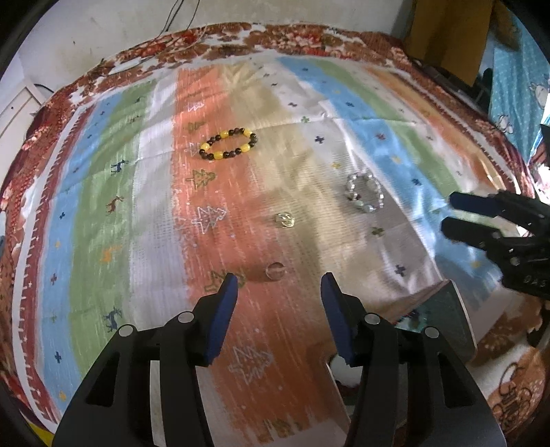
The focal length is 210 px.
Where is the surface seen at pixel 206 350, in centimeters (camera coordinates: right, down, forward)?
(-2.6, 4.4, 6.3)

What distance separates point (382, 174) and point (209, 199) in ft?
0.857

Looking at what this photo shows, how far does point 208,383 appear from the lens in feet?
0.490

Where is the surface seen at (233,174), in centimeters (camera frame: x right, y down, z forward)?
(-6.2, -7.2, 27.8)

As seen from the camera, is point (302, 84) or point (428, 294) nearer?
point (428, 294)

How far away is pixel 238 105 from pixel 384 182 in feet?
1.002

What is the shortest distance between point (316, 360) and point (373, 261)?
0.418 feet

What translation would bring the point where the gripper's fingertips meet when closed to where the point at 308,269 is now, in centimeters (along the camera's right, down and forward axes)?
(3.2, 1.0, 8.9)

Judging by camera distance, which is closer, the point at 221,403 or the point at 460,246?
the point at 221,403

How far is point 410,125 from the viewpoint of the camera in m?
0.409

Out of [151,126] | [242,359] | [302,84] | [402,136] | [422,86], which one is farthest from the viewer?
[422,86]

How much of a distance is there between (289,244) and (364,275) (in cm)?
9.1

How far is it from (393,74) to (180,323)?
1059mm

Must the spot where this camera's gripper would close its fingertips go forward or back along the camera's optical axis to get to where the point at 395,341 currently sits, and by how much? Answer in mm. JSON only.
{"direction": "back", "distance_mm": 70}

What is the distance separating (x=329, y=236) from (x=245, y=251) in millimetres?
96

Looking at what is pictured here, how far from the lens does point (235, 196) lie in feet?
0.852

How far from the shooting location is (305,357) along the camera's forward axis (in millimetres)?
174

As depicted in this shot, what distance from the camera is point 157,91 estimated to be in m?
0.390

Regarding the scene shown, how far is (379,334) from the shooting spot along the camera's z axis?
0.066 m

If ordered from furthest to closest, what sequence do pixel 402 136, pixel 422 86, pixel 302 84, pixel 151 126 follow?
pixel 422 86 > pixel 302 84 > pixel 402 136 > pixel 151 126

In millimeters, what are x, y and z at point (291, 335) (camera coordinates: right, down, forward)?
(12, 105, 185)

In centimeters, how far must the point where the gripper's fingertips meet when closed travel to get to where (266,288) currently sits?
8.2

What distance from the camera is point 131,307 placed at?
0.175 m

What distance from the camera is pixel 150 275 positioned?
7.74 inches

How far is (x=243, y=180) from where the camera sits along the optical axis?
27.3 cm

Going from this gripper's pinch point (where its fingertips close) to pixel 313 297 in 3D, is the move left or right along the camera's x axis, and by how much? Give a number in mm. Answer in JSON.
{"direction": "right", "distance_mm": 35}

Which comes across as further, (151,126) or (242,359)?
(151,126)
